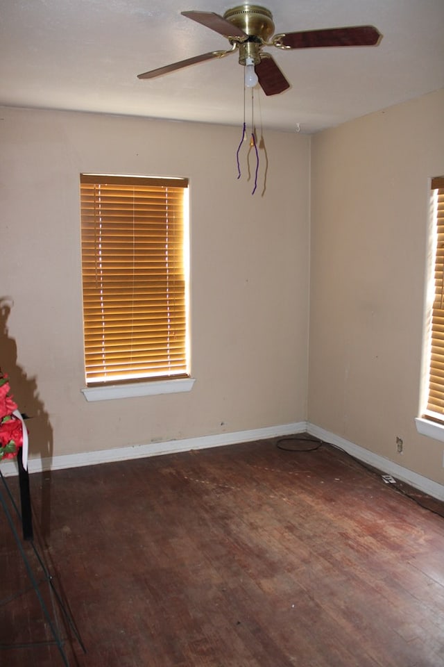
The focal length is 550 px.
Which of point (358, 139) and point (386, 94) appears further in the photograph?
point (358, 139)

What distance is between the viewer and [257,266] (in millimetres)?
4461

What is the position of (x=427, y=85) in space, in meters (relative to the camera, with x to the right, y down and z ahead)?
(1.18, -1.42, 3.16)

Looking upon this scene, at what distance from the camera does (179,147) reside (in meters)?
4.10

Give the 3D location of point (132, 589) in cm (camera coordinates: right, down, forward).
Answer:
(-42, 120, 257)

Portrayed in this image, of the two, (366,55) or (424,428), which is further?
(424,428)

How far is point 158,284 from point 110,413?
3.41 ft

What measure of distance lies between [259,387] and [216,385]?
39 centimetres

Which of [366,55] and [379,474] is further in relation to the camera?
[379,474]

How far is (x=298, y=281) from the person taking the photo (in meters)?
4.64

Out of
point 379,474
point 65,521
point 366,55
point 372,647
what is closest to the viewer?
point 372,647

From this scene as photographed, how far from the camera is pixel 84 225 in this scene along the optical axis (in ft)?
12.8

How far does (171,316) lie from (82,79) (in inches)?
71.0

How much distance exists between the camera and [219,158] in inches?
167

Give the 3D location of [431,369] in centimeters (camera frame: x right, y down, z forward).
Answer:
(135, 23, 353)

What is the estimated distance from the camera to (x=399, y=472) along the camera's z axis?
376 centimetres

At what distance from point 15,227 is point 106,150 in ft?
2.75

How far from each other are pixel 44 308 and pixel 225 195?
1614 mm

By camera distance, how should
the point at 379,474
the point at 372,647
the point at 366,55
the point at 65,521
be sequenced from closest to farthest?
the point at 372,647
the point at 366,55
the point at 65,521
the point at 379,474

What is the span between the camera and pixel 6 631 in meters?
2.28

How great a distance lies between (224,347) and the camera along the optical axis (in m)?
4.43

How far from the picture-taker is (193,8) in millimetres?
2164

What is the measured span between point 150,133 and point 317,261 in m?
1.67
